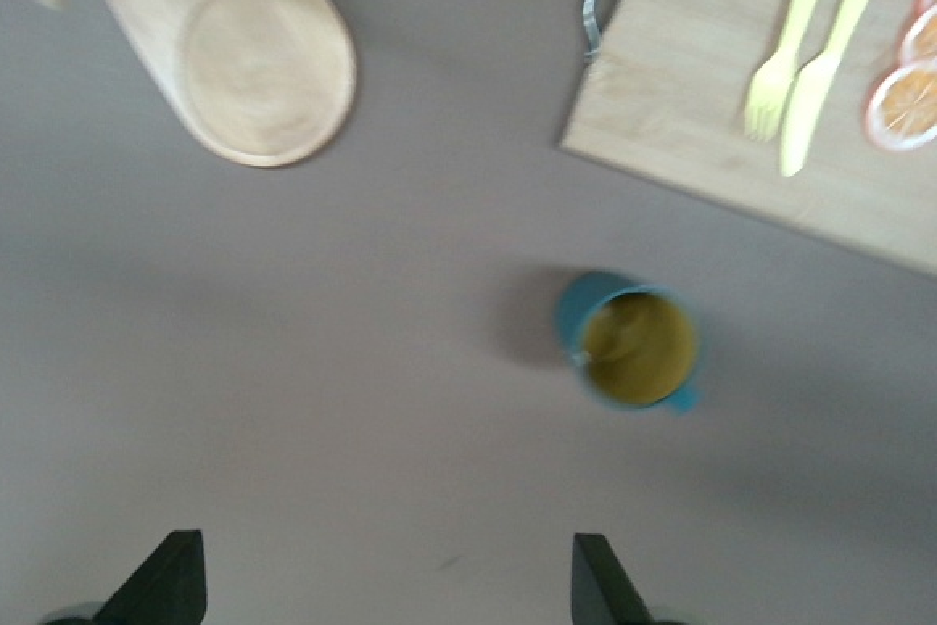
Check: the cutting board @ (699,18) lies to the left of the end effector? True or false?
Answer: False.
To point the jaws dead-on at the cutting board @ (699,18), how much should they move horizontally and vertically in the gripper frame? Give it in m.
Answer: Right 0.198m / up 0.255m.
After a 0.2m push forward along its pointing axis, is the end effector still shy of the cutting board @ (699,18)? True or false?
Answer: True.
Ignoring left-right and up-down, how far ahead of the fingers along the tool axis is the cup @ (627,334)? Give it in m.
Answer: 0.329m.
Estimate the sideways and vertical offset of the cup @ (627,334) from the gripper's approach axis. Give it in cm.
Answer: Right 16.6cm / up 3.2cm.
